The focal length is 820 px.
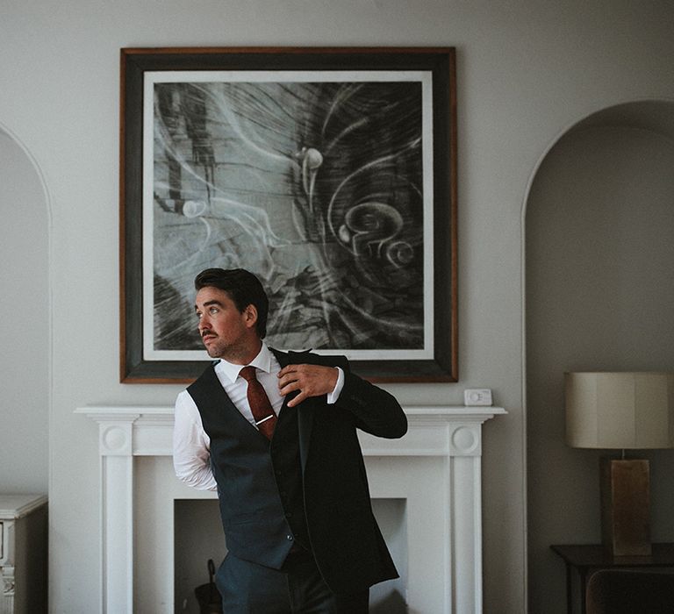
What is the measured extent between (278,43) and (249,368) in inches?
78.9

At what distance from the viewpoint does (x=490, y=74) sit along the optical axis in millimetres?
3729

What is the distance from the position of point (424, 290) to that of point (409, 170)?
55 centimetres

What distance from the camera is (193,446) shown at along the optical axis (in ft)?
7.57

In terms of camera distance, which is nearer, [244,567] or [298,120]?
[244,567]

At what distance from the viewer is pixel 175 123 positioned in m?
3.70

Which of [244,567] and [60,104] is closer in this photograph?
[244,567]

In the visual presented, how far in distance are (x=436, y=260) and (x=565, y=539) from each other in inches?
59.9

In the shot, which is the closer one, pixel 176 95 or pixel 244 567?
pixel 244 567

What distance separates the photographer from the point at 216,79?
145 inches

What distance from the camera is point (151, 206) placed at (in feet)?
12.1

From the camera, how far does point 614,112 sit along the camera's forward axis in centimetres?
388

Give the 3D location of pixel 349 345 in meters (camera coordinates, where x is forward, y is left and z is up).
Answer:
(3.69, -0.06, -0.17)

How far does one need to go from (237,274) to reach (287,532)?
2.24 ft

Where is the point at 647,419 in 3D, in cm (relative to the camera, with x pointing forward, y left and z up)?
(348, -131, -48)

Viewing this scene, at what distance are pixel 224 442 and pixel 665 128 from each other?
9.69ft

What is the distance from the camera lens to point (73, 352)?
3.67m

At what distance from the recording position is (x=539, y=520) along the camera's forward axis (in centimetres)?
400

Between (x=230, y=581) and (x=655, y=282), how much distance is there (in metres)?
2.79

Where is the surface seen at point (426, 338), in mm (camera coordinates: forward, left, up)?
(3686, -399, -140)

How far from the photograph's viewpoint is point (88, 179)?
3.70m
